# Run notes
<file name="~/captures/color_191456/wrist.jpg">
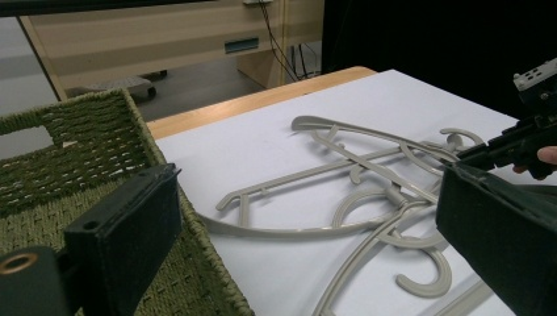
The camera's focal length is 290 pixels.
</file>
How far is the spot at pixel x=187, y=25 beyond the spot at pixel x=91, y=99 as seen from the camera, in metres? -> 1.051 metres.
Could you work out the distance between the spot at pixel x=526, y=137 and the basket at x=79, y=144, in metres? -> 0.503 metres.
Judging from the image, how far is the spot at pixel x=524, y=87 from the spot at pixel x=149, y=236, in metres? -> 0.380 metres.
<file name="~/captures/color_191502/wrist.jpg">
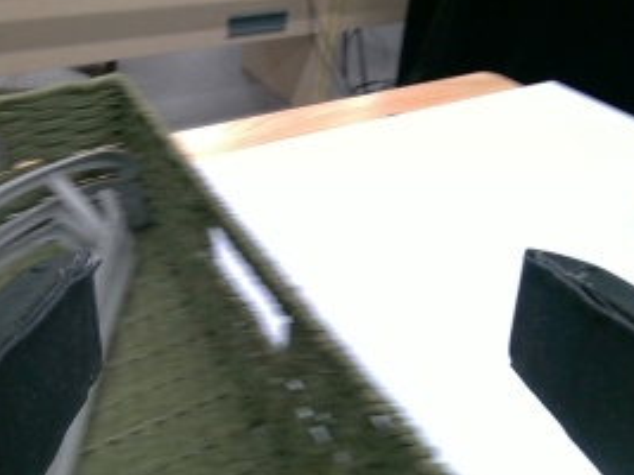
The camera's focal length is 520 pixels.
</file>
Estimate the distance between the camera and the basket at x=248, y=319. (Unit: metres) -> 0.250 metres.
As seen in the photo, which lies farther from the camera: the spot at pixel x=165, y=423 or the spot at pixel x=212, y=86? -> The spot at pixel x=212, y=86.
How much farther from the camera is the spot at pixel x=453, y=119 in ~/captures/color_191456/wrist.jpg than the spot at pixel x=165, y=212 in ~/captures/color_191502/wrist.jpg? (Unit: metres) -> 0.199 metres.
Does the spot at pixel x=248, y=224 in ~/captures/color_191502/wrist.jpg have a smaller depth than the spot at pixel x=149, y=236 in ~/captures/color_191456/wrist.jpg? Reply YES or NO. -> NO.
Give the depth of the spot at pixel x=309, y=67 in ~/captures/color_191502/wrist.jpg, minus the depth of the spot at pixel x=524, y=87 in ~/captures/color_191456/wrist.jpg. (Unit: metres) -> 1.546 metres.
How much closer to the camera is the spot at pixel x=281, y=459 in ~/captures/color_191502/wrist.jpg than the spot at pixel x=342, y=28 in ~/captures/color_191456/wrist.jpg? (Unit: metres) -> 1.169 metres.
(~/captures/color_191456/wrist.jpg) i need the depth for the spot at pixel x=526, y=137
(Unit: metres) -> 0.312 metres.
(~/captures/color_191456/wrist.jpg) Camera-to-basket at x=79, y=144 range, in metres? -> 0.326 metres.
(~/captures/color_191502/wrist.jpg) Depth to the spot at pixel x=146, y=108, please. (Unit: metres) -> 0.302 metres.
